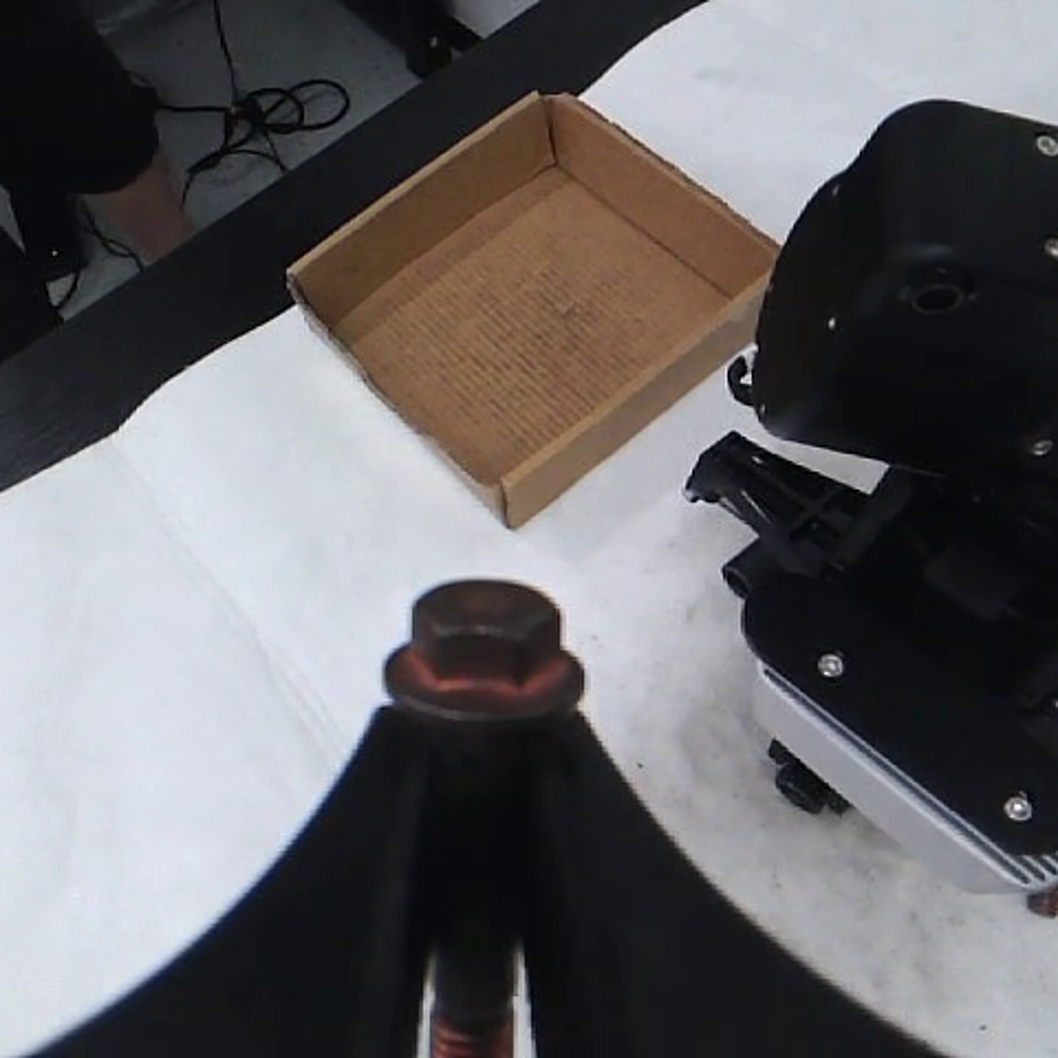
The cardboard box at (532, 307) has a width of 16.3 centimeters.
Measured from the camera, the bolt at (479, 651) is 10.4 centimeters away.
